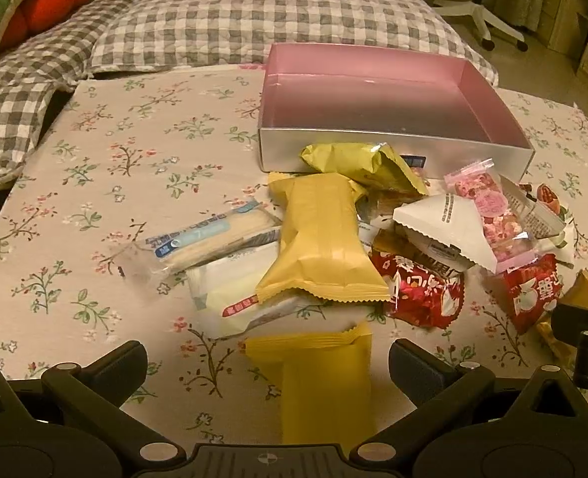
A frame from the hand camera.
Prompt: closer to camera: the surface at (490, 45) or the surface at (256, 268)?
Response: the surface at (256, 268)

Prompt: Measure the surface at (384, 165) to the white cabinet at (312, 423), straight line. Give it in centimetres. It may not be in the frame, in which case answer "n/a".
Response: n/a

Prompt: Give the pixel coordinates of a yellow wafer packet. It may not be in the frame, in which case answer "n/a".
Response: (325, 379)

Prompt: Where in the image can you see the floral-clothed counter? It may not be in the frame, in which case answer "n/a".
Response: (108, 169)

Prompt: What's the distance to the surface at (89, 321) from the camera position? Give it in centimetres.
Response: 22.9 cm

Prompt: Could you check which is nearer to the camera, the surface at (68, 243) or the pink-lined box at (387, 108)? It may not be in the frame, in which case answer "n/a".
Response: the surface at (68, 243)

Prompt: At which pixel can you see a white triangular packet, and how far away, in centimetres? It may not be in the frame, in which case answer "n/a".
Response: (447, 223), 21.6 cm

